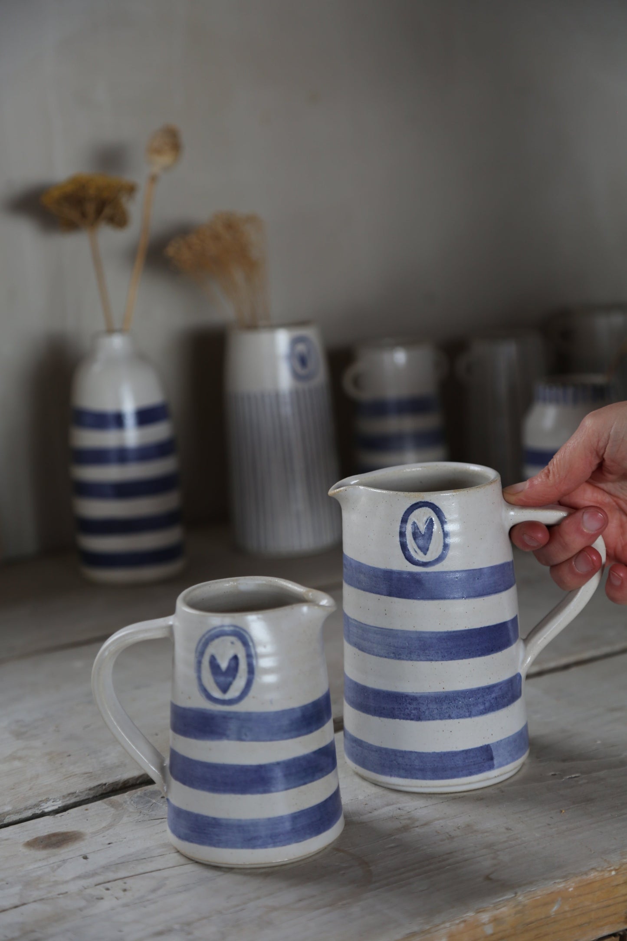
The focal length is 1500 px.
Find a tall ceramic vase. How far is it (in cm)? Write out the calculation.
Pixel: (124, 467)
Endpoints: (111, 333), (133, 581)
Size in the image = √((133 − 111)² + (581 − 333)²) = 249 px
Actual size ≈ 18.1 cm
Distance = focal length × actual size ÷ size in the image = 1500 × 18.1 ÷ 249 = 109.0 cm
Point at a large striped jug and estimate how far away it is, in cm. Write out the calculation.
Pixel: (437, 626)
Endpoints: (434, 462), (440, 790)
Size in the image = √((440 − 434)² + (790 − 462)²) = 328 px
Actual size ≈ 15.0 cm
Distance = focal length × actual size ÷ size in the image = 1500 × 15.0 ÷ 328 = 68.6 cm
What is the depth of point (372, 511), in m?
0.693
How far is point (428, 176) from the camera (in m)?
1.315
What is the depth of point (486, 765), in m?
0.698
